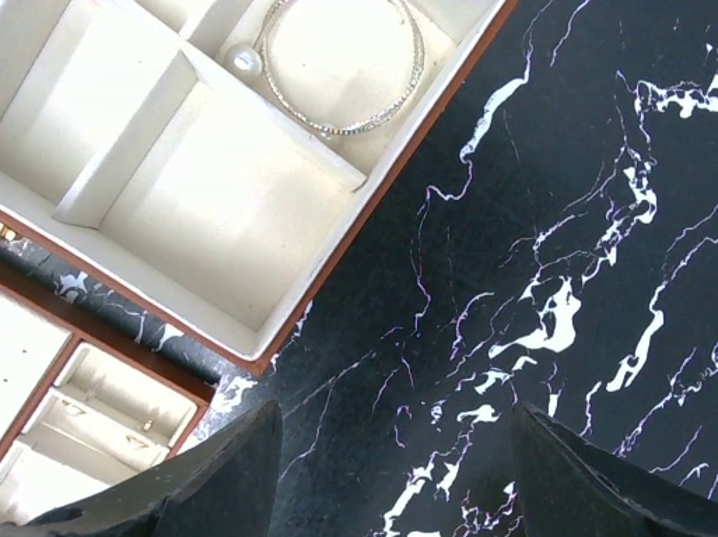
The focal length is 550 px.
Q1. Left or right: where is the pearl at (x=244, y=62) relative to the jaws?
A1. left

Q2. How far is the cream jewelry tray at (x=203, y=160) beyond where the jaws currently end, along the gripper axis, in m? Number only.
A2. 0.131

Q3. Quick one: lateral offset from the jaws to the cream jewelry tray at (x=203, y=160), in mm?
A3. left 83

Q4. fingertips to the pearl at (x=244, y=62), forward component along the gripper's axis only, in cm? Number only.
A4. 14.9

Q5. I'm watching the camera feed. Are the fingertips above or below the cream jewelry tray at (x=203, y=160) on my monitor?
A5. below

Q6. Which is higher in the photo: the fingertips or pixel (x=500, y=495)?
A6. the fingertips

